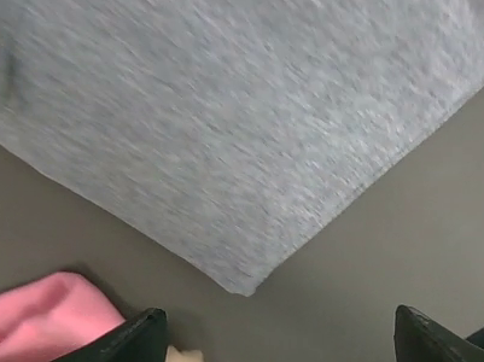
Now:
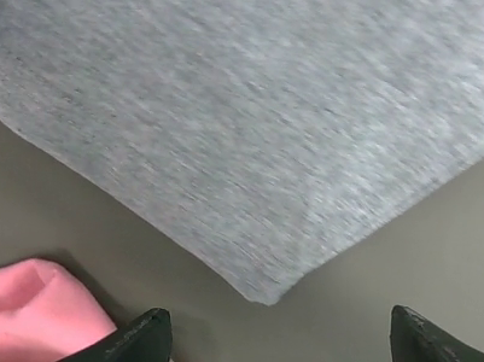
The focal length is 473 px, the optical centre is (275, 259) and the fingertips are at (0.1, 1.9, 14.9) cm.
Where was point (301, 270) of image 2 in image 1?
[269, 265]
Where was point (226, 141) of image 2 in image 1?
[198, 168]
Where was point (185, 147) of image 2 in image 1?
[168, 175]
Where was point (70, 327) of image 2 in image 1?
[90, 324]
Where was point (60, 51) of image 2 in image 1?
[73, 113]
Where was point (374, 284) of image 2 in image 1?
[330, 272]
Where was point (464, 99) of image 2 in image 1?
[371, 123]
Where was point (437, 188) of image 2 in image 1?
[363, 192]
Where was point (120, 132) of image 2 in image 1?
[119, 167]
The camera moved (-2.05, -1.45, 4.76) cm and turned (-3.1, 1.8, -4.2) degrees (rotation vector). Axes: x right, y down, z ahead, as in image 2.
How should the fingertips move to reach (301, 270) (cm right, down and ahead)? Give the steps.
In image 1: (269, 265)
Lens distortion: small
Without the rotation = (269, 265) rotated by (3.1, -1.8, 4.2) degrees = (255, 238)
Shift in x = 255 - 301 = -46 px
Pixels from centre = 255 - 275 = -20 px
Depth = (focal length * move right - pixels from centre * move ahead) / shift = (473 * (-2.05) - (-20) * 4.76) / (-46) = (-969.65 - (-95.2)) / (-46) = -874.45 / (-46) = 19.0 cm
Right of the camera = (x - centre x) * depth / focal length = (301 - 275) * 19.0 / 473 = 1.0 cm
Down from the camera = (y - centre y) * depth / focal length = (270 - 259) * 19.0 / 473 = 0.4 cm
From the fingertips = (right, down, depth) - fingertips = (1.0, 0.4, 19.0) - (0.1, 1.9, 14.9) = (0.9, -1.5, 4.1) cm
Would the fingertips close on that exact spot? no
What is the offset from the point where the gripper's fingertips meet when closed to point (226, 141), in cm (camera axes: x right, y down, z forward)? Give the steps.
In image 1: (198, 168)
Lens distortion: small
Without the rotation = (198, 168) rotated by (3.1, -1.8, 4.2) degrees = (190, 135)
Shift in x = 190 - 226 = -36 px
Pixels from centre = 190 - 275 = -85 px
Depth = (focal length * move right - pixels from centre * move ahead) / shift = (473 * (-2.05) - (-85) * 4.76) / (-36) = (-969.65 - (-404.6)) / (-36) = -565.05 / (-36) = 15.7 cm
Right of the camera = (x - centre x) * depth / focal length = (226 - 275) * 15.7 / 473 = -1.6 cm
Down from the camera = (y - centre y) * depth / focal length = (141 - 259) * 15.7 / 473 = -3.9 cm
From the fingertips = (right, down, depth) - fingertips = (-1.6, -3.9, 15.7) - (0.1, 1.9, 14.9) = (-1.7, -5.8, 0.8) cm
Would the fingertips close on that exact spot? no
